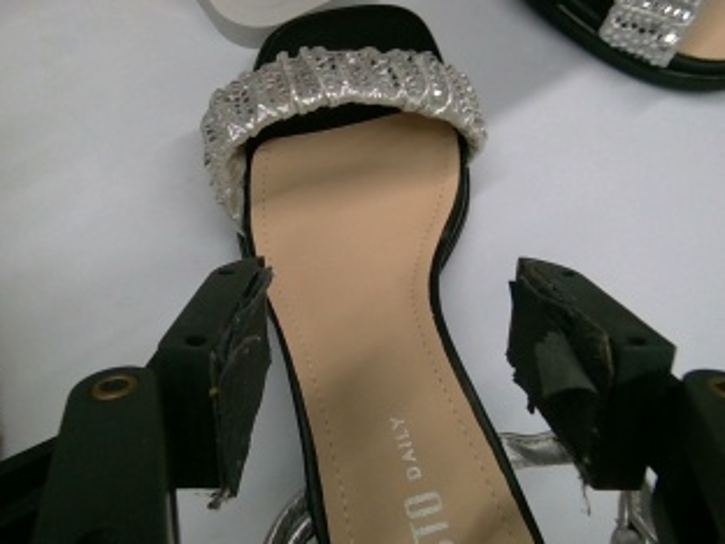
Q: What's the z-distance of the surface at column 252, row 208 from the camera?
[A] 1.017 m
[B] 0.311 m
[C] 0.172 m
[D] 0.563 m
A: C
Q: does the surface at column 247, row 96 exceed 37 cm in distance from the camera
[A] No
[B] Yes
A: A
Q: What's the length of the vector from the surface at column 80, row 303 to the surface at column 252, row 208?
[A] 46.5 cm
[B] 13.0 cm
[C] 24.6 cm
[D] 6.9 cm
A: D
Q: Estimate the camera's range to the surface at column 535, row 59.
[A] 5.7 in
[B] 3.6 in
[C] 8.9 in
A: C
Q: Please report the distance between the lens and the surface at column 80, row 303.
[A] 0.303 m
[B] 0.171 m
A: B
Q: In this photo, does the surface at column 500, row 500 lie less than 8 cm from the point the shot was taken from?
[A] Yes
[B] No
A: B
